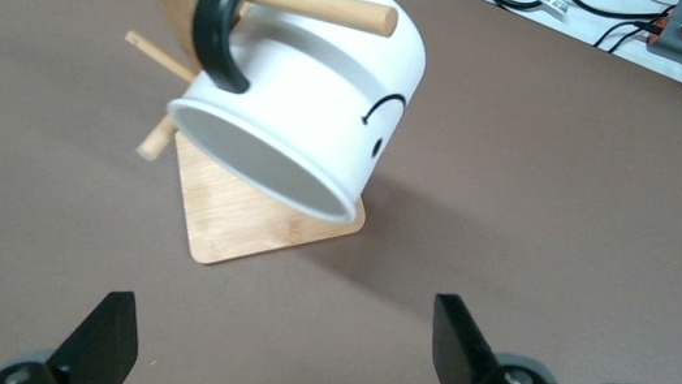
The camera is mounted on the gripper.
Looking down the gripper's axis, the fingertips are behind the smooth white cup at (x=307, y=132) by 1.2 in.
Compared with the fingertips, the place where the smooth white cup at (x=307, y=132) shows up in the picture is higher.
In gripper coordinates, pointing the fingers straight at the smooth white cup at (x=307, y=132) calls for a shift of 0.3 in to the right and 2.3 in up.
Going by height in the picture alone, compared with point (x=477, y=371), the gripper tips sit higher.
